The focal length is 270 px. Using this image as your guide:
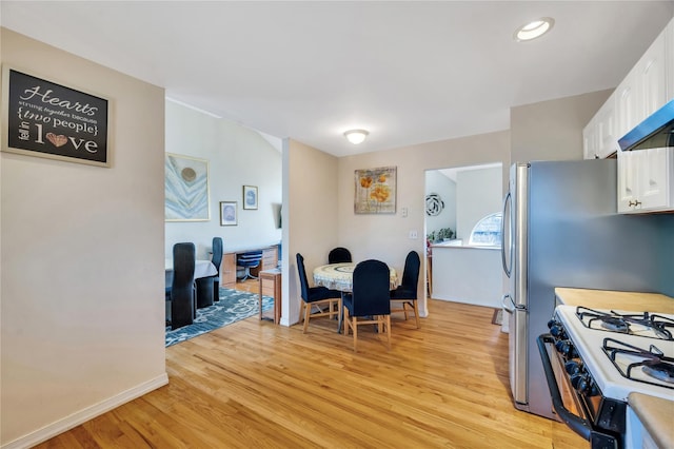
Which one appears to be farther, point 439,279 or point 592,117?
point 439,279

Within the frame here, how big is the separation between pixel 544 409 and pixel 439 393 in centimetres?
69

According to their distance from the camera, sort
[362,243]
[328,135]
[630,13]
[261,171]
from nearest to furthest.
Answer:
[630,13] < [328,135] < [362,243] < [261,171]

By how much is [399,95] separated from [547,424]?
2.74 metres

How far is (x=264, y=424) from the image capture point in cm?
186

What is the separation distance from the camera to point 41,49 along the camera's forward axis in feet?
5.68

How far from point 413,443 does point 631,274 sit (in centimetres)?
175

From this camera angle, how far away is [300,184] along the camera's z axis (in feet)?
12.8

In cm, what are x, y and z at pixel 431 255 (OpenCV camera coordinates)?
(176, 58, 506)

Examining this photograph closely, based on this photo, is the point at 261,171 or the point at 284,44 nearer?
the point at 284,44

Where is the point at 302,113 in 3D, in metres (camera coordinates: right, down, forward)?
(-0.36, -1.18, 2.87)

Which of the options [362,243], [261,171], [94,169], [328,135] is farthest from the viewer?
[261,171]

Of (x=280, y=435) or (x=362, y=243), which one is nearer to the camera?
(x=280, y=435)

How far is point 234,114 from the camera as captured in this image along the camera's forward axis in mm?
2918

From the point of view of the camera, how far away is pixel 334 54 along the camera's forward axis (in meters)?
1.84

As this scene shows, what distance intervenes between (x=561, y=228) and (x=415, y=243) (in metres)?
2.26

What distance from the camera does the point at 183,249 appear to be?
3.47m

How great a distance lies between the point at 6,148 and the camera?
1597mm

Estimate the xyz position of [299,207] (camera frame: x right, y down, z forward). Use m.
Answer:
(-0.53, -0.25, 3.87)

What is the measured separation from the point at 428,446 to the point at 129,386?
223 centimetres

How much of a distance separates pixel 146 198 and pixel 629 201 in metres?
3.27

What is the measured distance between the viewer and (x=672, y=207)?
46.1 inches

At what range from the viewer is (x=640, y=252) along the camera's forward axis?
5.58ft
